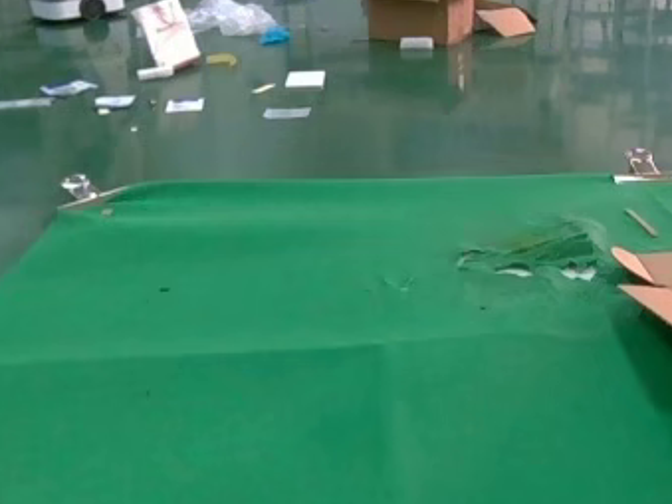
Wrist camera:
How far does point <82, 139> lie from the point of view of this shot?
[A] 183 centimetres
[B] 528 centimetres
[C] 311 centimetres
[C] 311 centimetres
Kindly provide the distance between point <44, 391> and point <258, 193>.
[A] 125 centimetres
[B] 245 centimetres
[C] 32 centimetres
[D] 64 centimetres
[C] 32 centimetres
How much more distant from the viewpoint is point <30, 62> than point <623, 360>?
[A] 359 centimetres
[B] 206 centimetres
[A] 359 centimetres
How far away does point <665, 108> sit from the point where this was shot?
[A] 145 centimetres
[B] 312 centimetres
[B] 312 centimetres
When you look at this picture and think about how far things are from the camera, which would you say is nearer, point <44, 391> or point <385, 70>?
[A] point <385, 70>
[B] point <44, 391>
[B] point <44, 391>
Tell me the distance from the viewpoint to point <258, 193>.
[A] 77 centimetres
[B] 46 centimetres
[A] 77 centimetres
